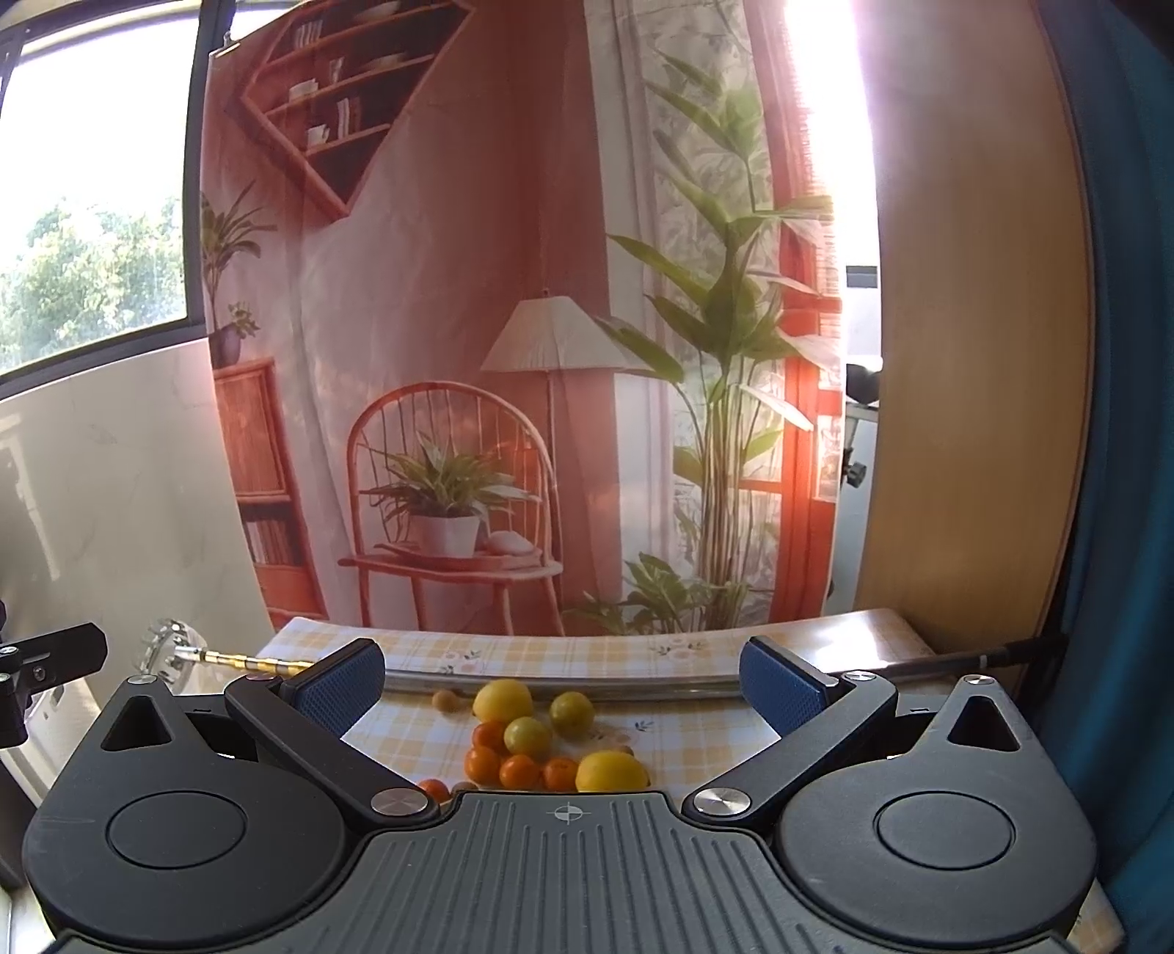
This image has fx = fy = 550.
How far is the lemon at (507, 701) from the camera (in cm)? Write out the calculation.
Real size ≈ 6.0 cm
Edges: (474, 701), (532, 701)
Size in pixels = 532 − 474 = 58 px
Depth = focal length × real size / size in pixels = 550 × 6.0 / 58 = 56.9 cm
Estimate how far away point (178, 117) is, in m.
0.976
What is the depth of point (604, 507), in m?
0.955
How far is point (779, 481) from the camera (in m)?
0.871
